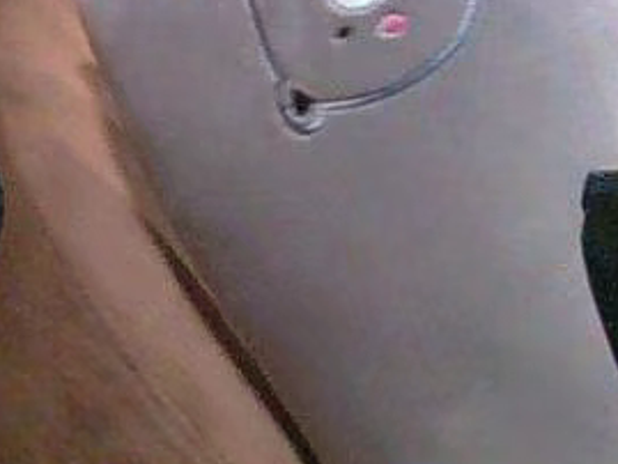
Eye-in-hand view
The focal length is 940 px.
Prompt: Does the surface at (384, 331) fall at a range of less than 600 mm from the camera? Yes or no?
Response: yes

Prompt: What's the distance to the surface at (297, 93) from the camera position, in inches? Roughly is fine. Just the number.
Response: 13

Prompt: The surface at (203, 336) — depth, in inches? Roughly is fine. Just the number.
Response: 15

